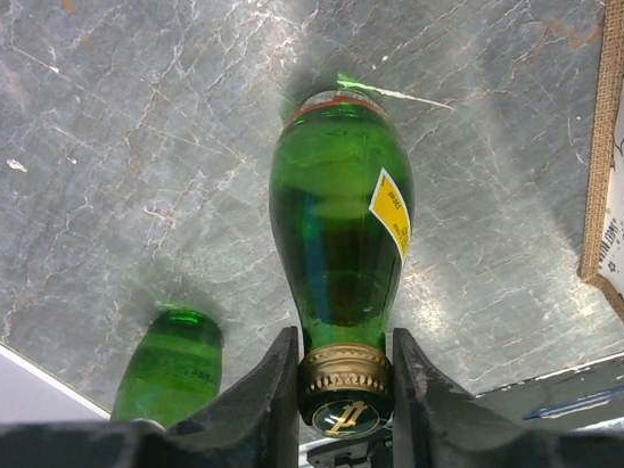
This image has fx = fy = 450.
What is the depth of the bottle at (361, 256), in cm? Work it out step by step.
True span ≈ 4.4 cm
Edges: (282, 262), (406, 254)
Apparent span = √((406 − 282)² + (262 − 254)²) = 124 px
Distance from the camera = focal length × true span / apparent span = 450 × 4.4 / 124 = 16.0 cm
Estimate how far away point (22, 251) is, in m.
0.307
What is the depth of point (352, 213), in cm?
15.0
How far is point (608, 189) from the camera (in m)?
0.289
